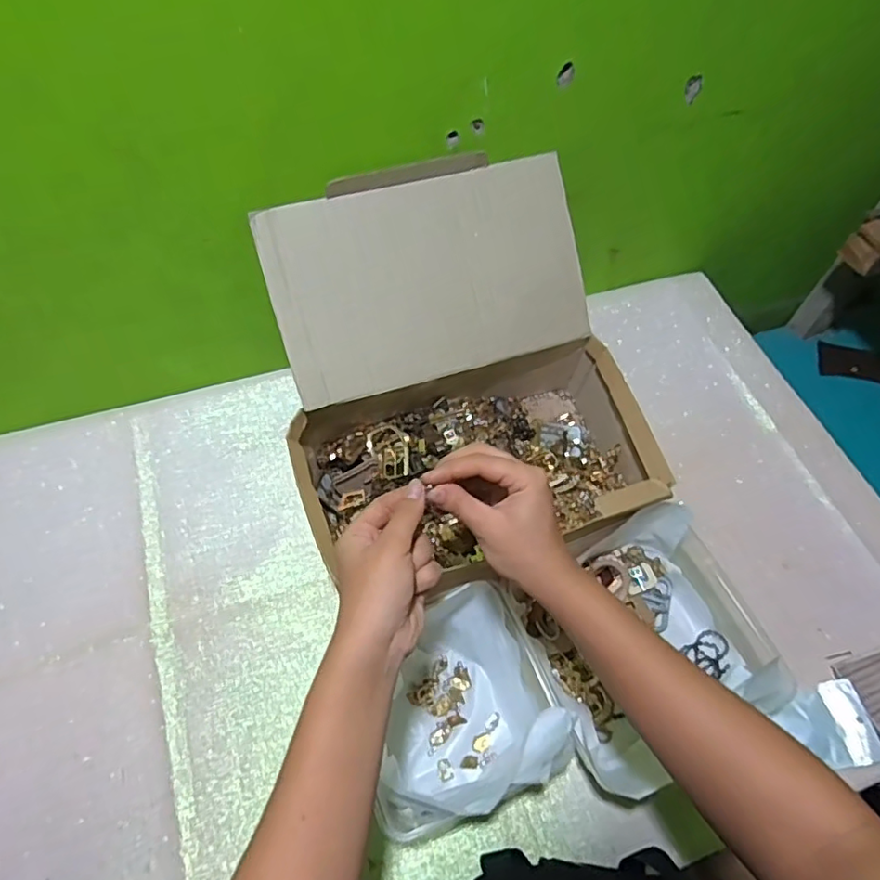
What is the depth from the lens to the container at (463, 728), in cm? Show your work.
Edge pixels: (377, 821), (571, 716)
Actual size parallel to the image plane ~ 18.7 cm
Size in pixels = sqrt((571 - 377)**2 + (821 - 716)**2) = 221 px
Focal length ~ 590 px
Depth = focal length * actual size / size in pixels = 590 * 18.7 / 221 = 49.9 cm
